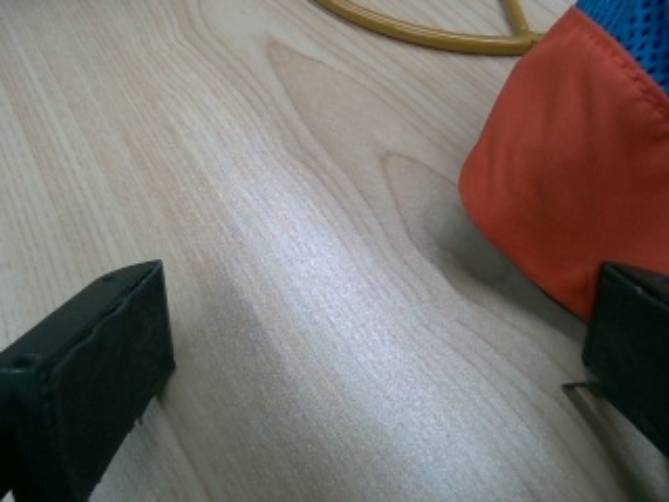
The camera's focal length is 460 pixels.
measured depth of the spot at pixel (613, 323) ... 8cm
the spot at pixel (241, 76) z-depth ... 14cm
camera depth of the spot at pixel (277, 247) ... 11cm
the spot at pixel (492, 461) range from camera ... 9cm
the spot at pixel (354, 321) depth (from camera) ... 10cm
